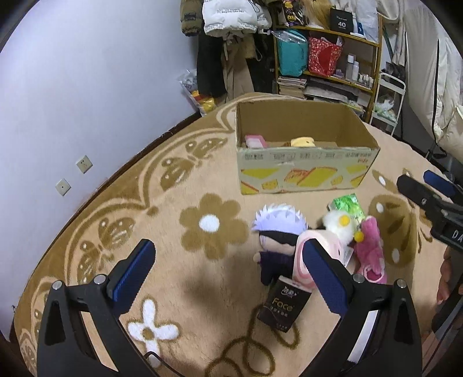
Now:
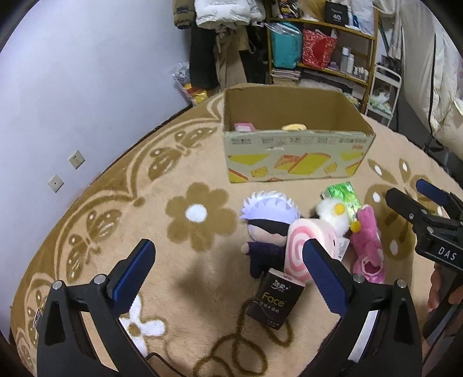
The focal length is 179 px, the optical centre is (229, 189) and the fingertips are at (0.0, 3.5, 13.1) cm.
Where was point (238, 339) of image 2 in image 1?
[248, 341]
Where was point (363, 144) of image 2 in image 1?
[368, 158]
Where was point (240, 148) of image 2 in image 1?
[253, 163]
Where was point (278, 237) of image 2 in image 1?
[287, 247]
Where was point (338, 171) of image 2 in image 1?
[344, 183]
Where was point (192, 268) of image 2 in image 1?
[206, 275]
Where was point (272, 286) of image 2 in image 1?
[282, 292]
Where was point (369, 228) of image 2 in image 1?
[371, 238]
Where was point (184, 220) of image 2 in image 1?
[198, 230]
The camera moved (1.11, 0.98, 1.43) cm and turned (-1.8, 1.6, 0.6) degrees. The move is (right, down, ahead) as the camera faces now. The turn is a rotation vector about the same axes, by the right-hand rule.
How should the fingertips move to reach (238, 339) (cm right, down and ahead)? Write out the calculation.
Same point in image 1: (248, 341)
Lens distortion: too large to triangulate
Depth by eye ≈ 16.1 cm
Right of the camera ≈ 1.1 cm
Down from the camera ≈ 18.2 cm
From the fingertips = (right, down, depth) - fingertips = (1.1, 18.2, 16.1) - (0.0, 3.5, 13.1) = (1.1, 14.7, 3.0) cm
Between the fingers? no
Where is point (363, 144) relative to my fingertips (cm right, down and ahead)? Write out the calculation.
Same point in image 1: (368, 158)
Lens distortion: too large to triangulate
Depth by eye ≈ 21.8 cm
Right of the camera ≈ 21.3 cm
Down from the camera ≈ -7.1 cm
From the fingertips = (right, down, depth) - fingertips = (21.3, -7.1, 21.8) - (0.0, 3.5, 13.1) = (21.3, -10.6, 8.7) cm
Between the fingers? no
